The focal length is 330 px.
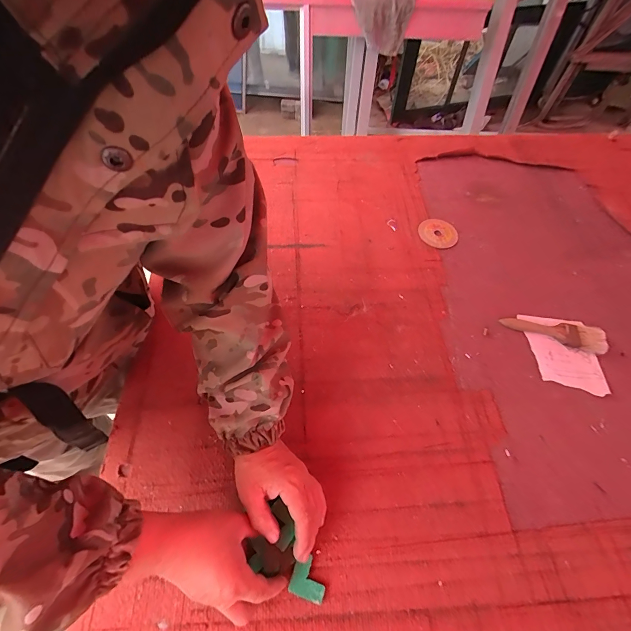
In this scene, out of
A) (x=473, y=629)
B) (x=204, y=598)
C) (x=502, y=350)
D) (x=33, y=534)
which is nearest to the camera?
(x=33, y=534)

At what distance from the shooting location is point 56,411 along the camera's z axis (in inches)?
12.82

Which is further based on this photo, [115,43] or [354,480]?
[354,480]

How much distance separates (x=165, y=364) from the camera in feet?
1.715

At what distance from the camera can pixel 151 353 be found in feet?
1.753

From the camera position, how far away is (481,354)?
22.12 inches

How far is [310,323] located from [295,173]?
0.427m

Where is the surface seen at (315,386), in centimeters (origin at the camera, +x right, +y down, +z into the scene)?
(0.0, 11.0, 51.8)

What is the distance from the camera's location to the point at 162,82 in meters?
0.147

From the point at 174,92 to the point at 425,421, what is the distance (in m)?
0.487

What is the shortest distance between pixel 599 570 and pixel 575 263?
1.638 feet

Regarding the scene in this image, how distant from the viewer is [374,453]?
0.467 m

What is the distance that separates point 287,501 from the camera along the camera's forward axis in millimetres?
373

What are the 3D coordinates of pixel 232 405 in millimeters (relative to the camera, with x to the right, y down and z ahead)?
(-96, 104, 387)

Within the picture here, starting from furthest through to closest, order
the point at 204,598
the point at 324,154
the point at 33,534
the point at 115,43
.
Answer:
the point at 324,154 > the point at 204,598 > the point at 33,534 > the point at 115,43

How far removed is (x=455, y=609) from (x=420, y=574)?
0.152 ft

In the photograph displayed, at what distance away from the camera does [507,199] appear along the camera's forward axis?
0.782 meters

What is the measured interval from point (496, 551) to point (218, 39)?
556 millimetres

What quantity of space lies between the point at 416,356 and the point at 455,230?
0.330 metres

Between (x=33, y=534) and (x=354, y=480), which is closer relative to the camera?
(x=33, y=534)

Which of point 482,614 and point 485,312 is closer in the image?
point 482,614

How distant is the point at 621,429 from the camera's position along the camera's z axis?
1.573 feet

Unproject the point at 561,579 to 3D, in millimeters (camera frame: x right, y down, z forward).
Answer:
(291, 312, 394)
